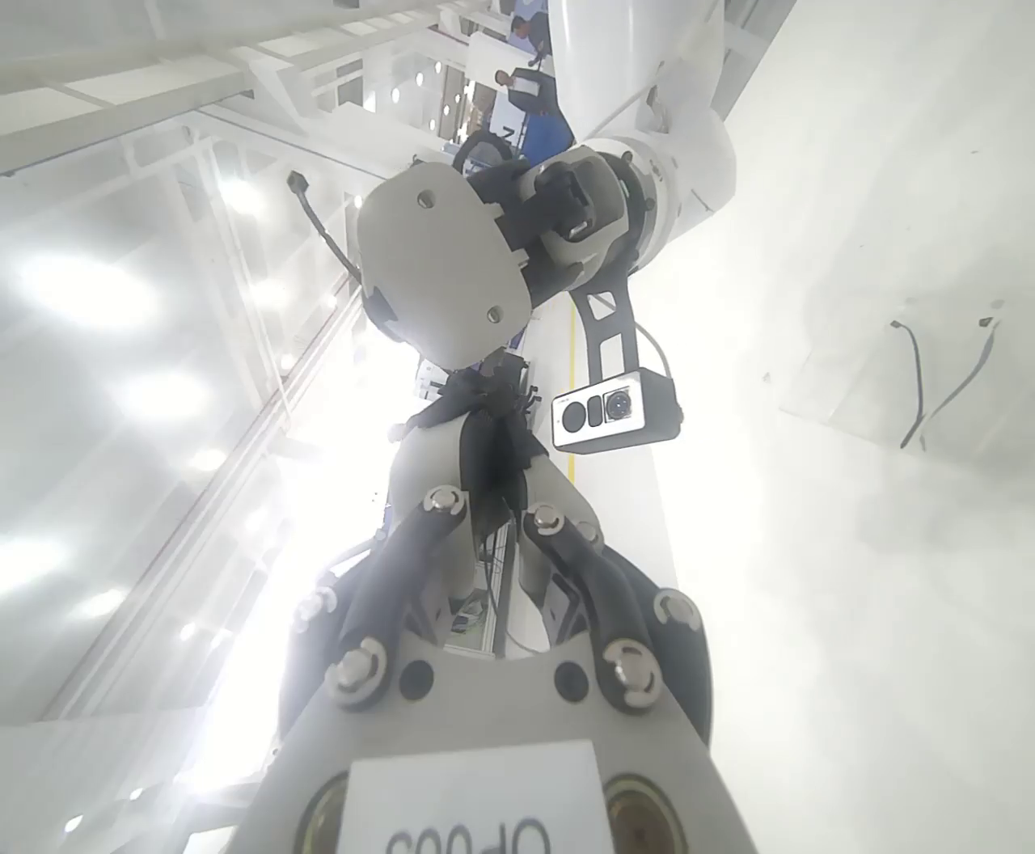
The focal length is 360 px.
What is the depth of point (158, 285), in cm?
371.8
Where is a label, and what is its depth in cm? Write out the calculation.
Position in the image: (537, 799)
Endpoints: (346, 797), (602, 797)
Apparent size = 602 − 346 = 256 px
Actual size ≈ 3.5 cm
Depth = focal length × actual size / apparent size = 360 × 3.5 / 256 = 4.9 cm
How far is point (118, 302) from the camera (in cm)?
340.8
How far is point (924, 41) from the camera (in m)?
0.297
